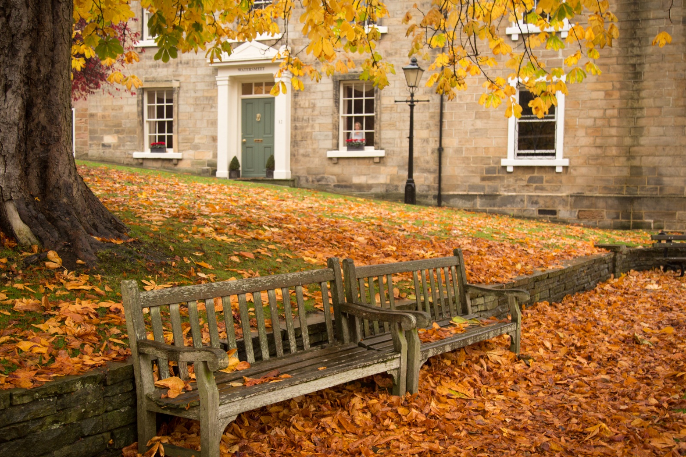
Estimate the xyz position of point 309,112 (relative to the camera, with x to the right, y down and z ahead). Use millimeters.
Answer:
(-935, -3259, 17651)

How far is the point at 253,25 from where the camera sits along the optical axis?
8222mm

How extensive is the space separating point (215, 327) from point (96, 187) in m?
7.54

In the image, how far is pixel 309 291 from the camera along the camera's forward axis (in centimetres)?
575

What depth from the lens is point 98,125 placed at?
19.3 metres

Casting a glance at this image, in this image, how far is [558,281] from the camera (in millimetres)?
8222

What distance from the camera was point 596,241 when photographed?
1253 cm

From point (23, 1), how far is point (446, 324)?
448cm

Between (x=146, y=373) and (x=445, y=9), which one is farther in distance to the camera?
(x=445, y=9)

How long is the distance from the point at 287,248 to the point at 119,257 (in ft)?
7.78

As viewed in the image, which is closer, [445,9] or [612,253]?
[445,9]

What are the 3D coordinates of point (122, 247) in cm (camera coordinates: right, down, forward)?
(-191, 17, 537)

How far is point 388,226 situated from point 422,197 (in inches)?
265

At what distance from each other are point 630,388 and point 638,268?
7443 mm

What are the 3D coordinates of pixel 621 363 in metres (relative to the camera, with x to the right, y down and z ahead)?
(2.42, 1.18, 5.47)

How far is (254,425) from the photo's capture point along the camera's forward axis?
150 inches

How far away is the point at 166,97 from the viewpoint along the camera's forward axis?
19132 millimetres

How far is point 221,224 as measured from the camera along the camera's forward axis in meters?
7.71

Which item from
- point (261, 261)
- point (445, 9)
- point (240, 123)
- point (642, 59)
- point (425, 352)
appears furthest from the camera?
point (240, 123)

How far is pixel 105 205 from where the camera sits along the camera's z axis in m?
8.02

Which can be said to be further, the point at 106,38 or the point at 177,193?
the point at 177,193

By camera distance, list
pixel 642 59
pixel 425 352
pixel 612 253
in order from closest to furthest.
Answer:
pixel 425 352
pixel 612 253
pixel 642 59

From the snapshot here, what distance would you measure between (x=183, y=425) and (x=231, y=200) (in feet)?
24.8
